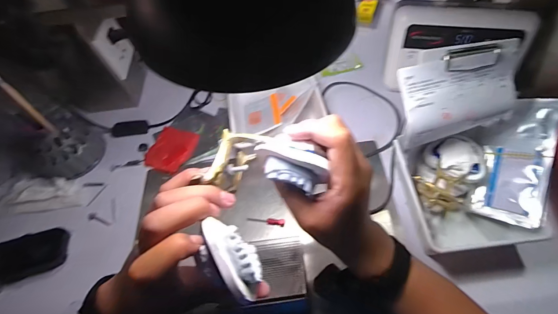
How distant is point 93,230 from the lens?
0.50m

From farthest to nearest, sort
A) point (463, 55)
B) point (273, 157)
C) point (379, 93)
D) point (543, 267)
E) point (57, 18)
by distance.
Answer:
point (379, 93)
point (57, 18)
point (543, 267)
point (463, 55)
point (273, 157)

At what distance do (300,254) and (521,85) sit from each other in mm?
516

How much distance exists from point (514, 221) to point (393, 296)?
20.4 centimetres

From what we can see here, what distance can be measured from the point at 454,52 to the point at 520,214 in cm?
22.7

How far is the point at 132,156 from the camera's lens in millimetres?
558

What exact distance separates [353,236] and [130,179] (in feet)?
1.33

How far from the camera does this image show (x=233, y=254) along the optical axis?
237mm

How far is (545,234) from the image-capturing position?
349 millimetres

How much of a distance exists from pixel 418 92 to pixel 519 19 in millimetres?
244

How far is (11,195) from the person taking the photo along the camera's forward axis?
0.54m

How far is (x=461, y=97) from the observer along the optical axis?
360mm

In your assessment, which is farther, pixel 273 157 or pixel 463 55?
pixel 463 55

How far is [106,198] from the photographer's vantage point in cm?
52.5

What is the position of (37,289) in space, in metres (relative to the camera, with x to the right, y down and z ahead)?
(-0.340, 0.186, 0.475)

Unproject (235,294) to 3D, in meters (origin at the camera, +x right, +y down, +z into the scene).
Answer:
(-0.030, 0.098, 0.229)

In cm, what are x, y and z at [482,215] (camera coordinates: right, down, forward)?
(28.7, 8.2, 41.2)

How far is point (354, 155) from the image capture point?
0.843 ft

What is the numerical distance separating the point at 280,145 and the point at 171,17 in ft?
0.45

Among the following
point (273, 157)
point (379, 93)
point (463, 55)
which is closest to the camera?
point (273, 157)

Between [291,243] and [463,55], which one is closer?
[463,55]

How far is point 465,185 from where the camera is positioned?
0.43 metres

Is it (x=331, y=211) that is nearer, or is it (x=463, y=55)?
(x=331, y=211)
